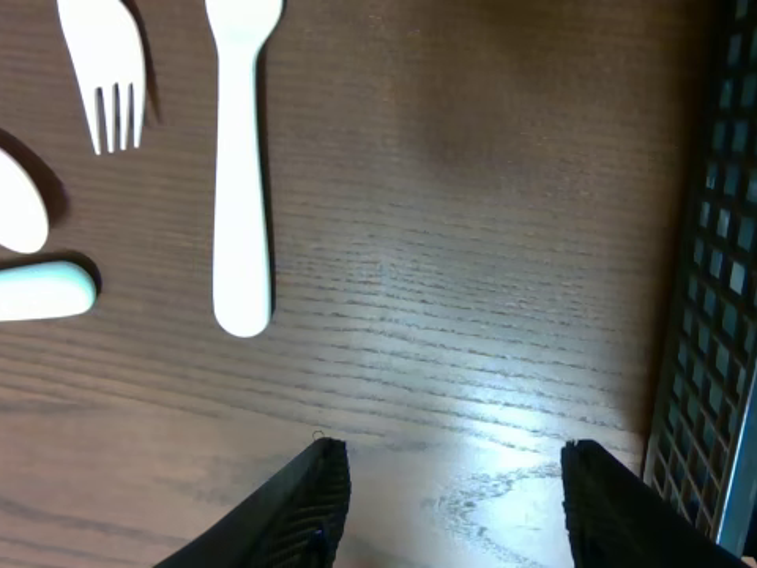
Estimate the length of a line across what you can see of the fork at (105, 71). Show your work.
Real size ≈ 2.5 cm
Edge pixels: (76, 79), (145, 61)
Size in the image = √((145 − 76)² + (79 − 61)²) = 71 px
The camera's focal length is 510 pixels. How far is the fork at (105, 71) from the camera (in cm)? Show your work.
Distance from the camera = focal length × real size / size in the image = 510 × 2.5 / 71 = 18.0 cm
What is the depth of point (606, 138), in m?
0.180
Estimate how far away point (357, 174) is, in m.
0.188
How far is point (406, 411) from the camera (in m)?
0.217
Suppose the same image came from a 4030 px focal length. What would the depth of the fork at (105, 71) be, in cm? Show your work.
Distance from the camera = focal length × real size / size in the image = 4030 × 2.5 / 71 = 141.9 cm
